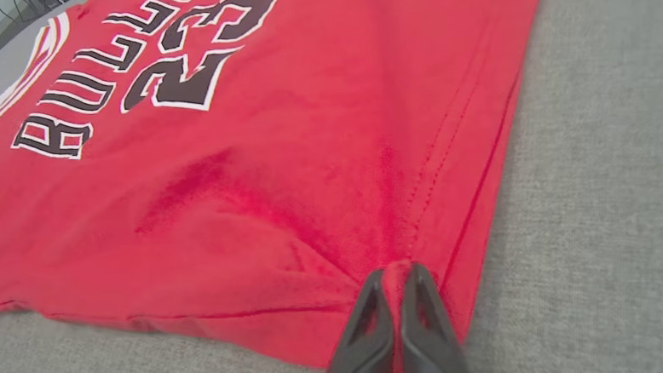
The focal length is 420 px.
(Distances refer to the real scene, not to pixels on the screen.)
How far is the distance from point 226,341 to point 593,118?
132 millimetres

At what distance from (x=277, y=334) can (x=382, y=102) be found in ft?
0.287

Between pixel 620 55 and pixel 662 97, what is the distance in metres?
0.021

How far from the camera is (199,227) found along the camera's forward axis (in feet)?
0.535

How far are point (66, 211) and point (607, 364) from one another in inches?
9.03

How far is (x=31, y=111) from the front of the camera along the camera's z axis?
286mm

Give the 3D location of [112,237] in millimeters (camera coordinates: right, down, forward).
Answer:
(-91, 22, 187)

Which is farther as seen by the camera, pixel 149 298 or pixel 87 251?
pixel 87 251

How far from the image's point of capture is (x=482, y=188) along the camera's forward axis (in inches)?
4.70

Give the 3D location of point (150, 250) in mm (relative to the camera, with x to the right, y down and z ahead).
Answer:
(-71, 26, 173)

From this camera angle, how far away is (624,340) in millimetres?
83

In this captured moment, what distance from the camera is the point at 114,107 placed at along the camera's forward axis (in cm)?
24.9

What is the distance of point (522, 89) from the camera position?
5.27 inches

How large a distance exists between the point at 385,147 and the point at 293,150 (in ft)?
0.114

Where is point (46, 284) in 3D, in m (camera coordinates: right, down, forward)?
(-0.124, 0.043, 0.194)

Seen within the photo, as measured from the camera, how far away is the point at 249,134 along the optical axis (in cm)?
17.4

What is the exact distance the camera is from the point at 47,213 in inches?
8.68

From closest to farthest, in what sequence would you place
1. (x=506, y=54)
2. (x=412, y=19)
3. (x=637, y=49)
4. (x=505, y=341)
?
(x=505, y=341), (x=637, y=49), (x=506, y=54), (x=412, y=19)

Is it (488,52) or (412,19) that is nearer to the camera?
(488,52)

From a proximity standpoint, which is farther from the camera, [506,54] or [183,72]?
[183,72]

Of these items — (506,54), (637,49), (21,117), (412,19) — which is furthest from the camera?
(21,117)

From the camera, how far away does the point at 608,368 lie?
82mm
